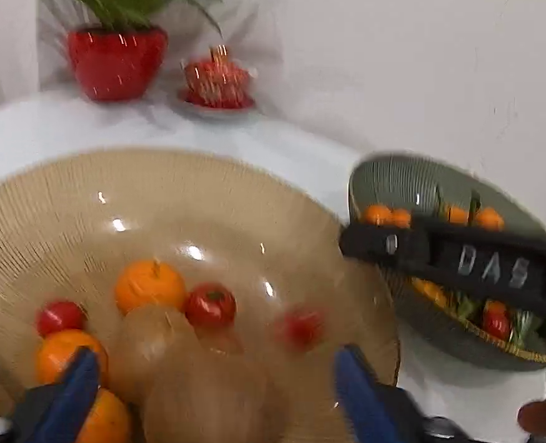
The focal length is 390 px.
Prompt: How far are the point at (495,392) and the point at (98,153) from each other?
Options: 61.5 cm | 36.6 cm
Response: 36.6 cm

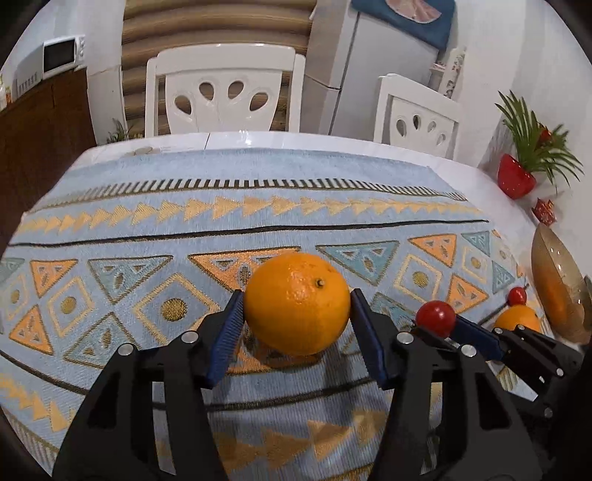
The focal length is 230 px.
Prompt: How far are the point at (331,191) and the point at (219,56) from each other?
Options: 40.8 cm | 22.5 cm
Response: 40.8 cm

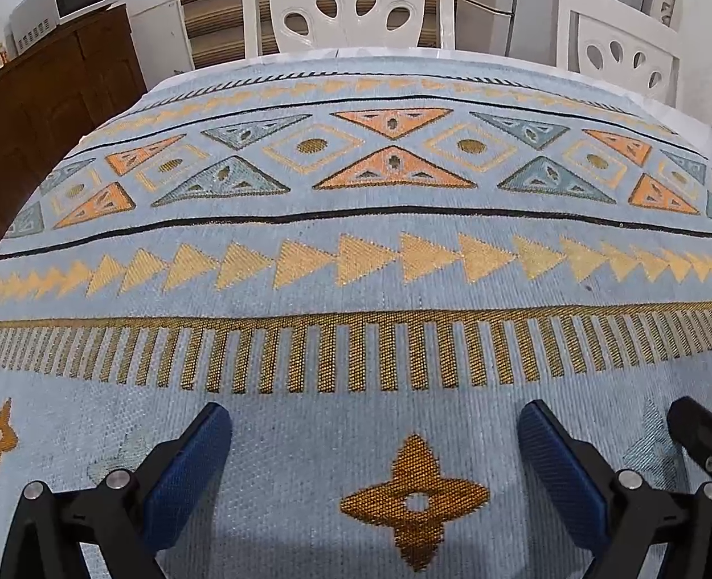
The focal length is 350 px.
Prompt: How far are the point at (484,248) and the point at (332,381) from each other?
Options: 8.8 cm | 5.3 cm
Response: 8.8 cm

